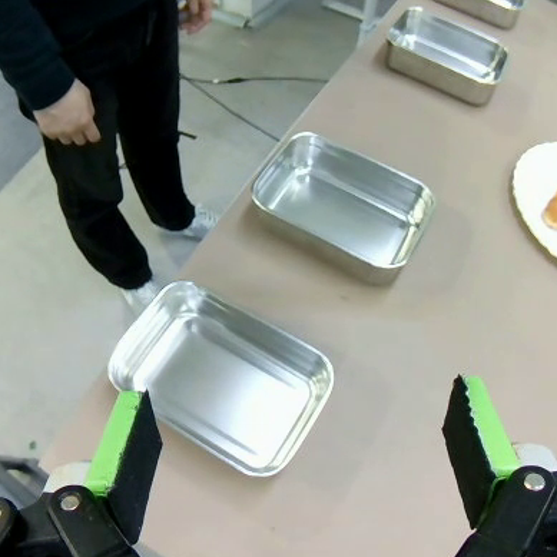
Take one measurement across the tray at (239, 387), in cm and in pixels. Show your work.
True size ≈ 13.0 cm
Edge pixels: (184, 435), (254, 319)
Size in pixels = √((254 − 184)² + (435 − 319)²) = 135 px
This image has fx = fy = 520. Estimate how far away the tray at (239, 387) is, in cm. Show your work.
Distance = focal length × true size ÷ size in pixels = 520 × 13.0 ÷ 135 = 50.1 cm
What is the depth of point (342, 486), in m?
0.453
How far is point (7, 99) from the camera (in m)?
1.981
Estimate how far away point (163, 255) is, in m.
1.594
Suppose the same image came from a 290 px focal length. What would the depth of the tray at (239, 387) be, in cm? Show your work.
Distance = focal length × true size ÷ size in pixels = 290 × 13.0 ÷ 135 = 27.9 cm
